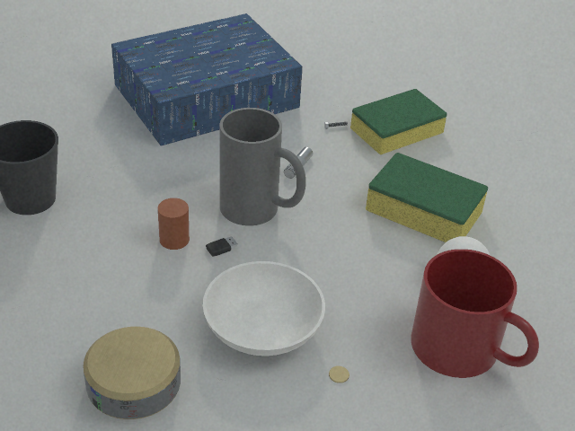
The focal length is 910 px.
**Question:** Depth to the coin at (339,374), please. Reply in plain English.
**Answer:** Its depth is about 33.4in.

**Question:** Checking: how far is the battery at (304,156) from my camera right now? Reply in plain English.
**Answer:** About 42.7in.

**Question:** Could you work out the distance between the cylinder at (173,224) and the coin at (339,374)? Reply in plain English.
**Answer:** Estimated: 9.4in.

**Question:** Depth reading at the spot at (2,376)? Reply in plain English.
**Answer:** Close to 32.7in.

